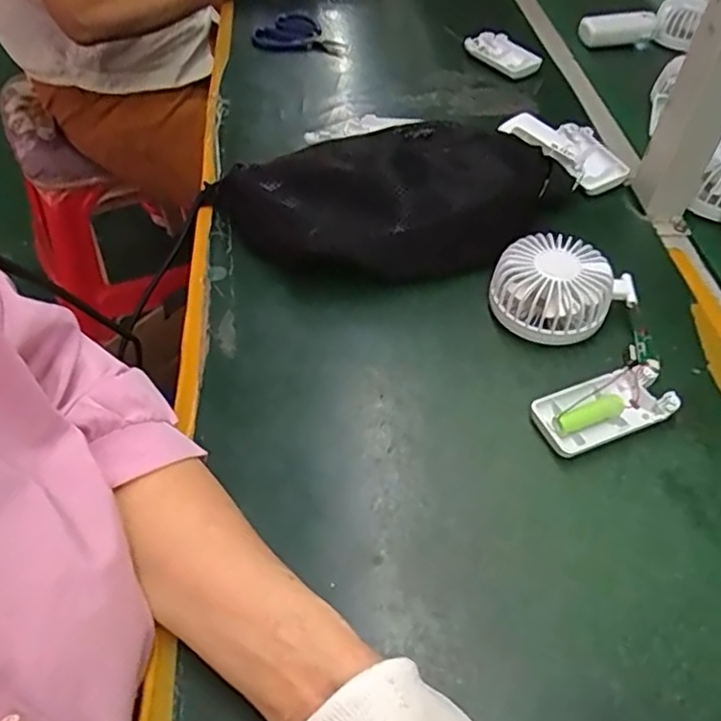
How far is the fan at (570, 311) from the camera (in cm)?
46.4
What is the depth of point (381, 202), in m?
0.511
